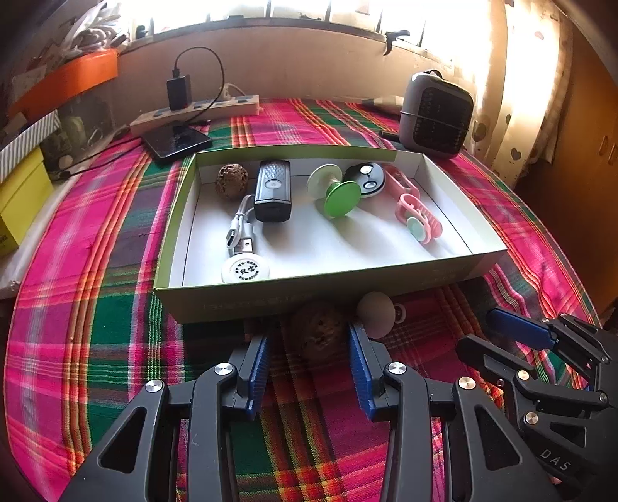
How much distance separates the camera from the walnut located at (323,332) (cm)? No need to be exact. Just the number. 11
What's the depth of the pale mushroom-shaped knob located at (377,311) in this frame (cm)? No need to be exact. Just the number. 12
In this picture, how far from the camera is the box located at (270,305) (cm)? No need to be exact. Just the number. 12
From where this photo was taken, how far away is the surface at (175,99) (cm)? No need to be exact. Just the number. 31
How far from the camera would you say the surface at (292,465) is (cm)? No need to be exact. Just the number. 8
If you stretched a string from the pale mushroom-shaped knob located at (377,311) straight to the walnut located at (323,332), how long would it be (cm)? No need to be exact. Just the number. 3
